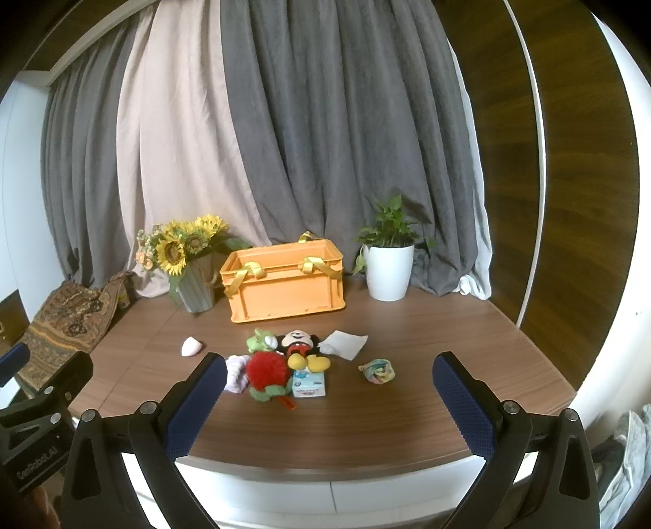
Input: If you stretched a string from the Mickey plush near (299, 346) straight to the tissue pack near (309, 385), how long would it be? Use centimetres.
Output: 6.8 cm or so.
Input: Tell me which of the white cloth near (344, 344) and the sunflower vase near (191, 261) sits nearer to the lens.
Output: The white cloth.
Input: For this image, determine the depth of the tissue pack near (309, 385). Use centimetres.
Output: Close to 37.0 cm.
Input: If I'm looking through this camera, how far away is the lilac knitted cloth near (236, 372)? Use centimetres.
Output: Maybe 38.1 cm.
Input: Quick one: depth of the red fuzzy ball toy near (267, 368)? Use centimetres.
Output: It's roughly 36.6 cm from the lens.
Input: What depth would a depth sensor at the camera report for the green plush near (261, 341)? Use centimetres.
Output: 47.5 cm, roughly.
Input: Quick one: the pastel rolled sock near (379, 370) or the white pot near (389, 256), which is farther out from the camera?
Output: Looks like the white pot.
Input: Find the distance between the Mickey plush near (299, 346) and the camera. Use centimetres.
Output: 40.5 cm.
